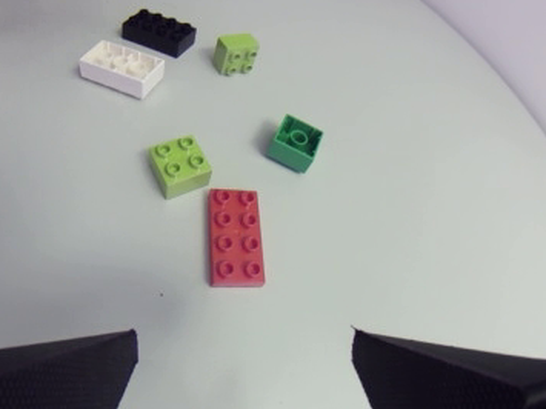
What's the actual width across the lime square brick at pixel (182, 169)? (Unit: cm) About 3.2 centimeters, judging by the image.
Please report the distance between the lens and the lime square brick at pixel (182, 169). (Unit: cm) I'd say 21.1 centimeters.
